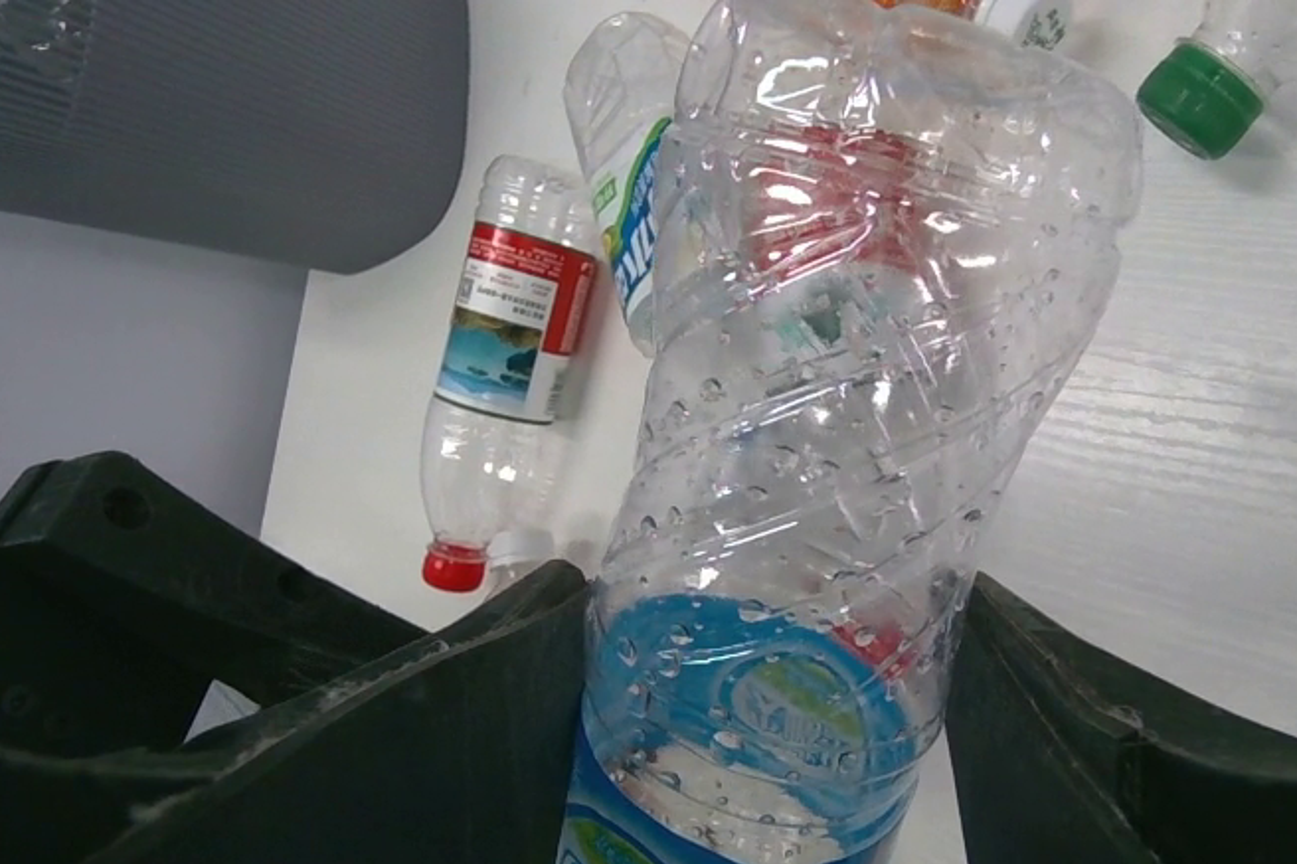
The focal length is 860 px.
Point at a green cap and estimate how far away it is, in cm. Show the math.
Position in the image: (1201, 99)
Edge pixels: (1158, 66), (1242, 135)
Apparent size = √((1242 - 1158)² + (135 - 66)²) = 109 px
Actual size ≈ 3.1 cm
Depth = focal length · actual size / apparent size = 860 · 3.1 / 109 = 24.5 cm
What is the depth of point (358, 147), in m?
0.513
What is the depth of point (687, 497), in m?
0.123
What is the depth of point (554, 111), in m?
0.495
